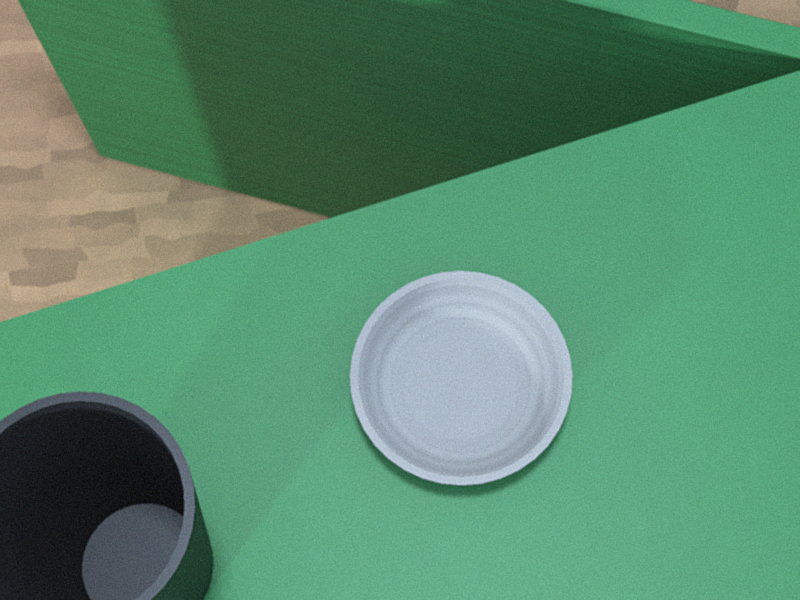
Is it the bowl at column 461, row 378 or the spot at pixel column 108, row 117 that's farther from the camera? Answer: the spot at pixel column 108, row 117
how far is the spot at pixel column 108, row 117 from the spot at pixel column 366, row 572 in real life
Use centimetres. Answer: approximately 44.0 centimetres
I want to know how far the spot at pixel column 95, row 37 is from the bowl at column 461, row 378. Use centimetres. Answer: approximately 34.0 centimetres
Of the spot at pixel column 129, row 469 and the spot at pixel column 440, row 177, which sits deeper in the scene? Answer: the spot at pixel column 440, row 177
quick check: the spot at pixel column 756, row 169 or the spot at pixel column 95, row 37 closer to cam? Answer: the spot at pixel column 756, row 169
